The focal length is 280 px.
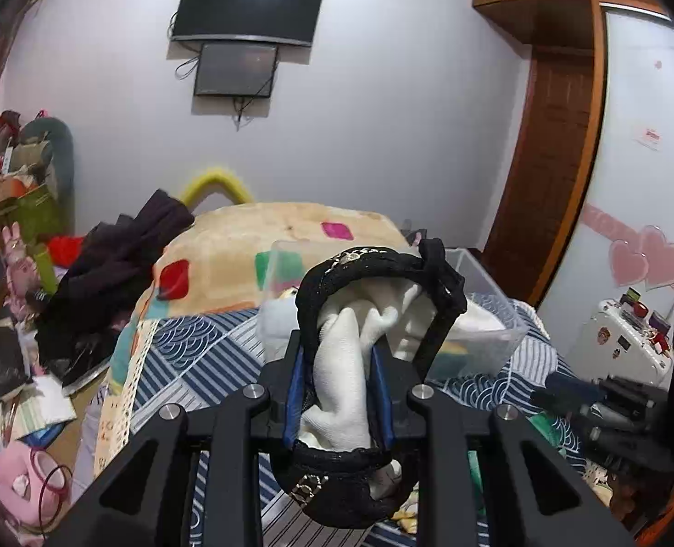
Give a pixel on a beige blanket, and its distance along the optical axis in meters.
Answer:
[257, 233], 0.647 meters

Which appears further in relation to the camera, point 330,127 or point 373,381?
point 330,127

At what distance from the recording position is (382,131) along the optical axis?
152.9 centimetres

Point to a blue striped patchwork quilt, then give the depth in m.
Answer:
[192, 361], 0.251 m

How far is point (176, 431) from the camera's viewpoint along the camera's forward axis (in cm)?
5.8

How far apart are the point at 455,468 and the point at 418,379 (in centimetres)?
4.0

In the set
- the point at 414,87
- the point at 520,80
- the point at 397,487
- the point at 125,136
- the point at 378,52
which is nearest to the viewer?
the point at 397,487

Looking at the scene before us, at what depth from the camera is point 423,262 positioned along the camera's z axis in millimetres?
123

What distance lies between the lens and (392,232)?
3.013 feet

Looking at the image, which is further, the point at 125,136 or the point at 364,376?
the point at 125,136

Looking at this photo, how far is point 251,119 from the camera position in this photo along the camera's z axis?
4.155 ft

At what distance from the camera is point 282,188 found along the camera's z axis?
1532mm

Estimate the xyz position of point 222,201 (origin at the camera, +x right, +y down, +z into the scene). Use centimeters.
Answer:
(-63.5, -39.5, 143.6)

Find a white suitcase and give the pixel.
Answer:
(628,338)

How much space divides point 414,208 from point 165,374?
6.252 feet

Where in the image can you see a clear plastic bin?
[495, 329]

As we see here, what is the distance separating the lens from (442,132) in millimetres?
1647

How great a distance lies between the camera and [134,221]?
2.289ft

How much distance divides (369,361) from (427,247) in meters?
0.06

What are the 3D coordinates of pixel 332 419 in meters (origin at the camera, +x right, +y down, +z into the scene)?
(-0.002, 0.051, 0.090)

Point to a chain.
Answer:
[352,257]

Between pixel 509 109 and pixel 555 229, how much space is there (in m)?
1.05
